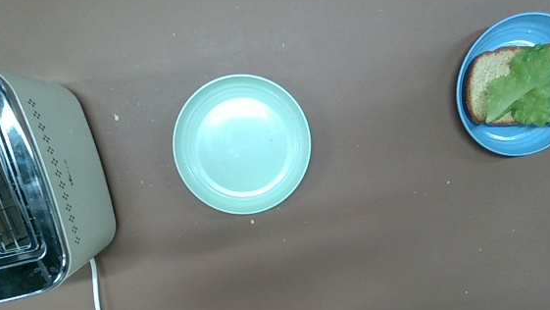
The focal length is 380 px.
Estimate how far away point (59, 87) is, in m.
0.507
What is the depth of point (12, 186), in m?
0.392
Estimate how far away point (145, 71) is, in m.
0.544
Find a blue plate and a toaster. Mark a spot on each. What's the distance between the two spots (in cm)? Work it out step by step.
Blue plate: at (525, 28), depth ≈ 55.0 cm
Toaster: at (18, 141), depth ≈ 38.3 cm
Difference across the image ≈ 66.3 cm
Depth difference = 55.0 - 38.3 = 16.7 cm
Total distance = √(difference across the image² + depth difference²) = √(66.3² + 16.7²) = 68.4 cm
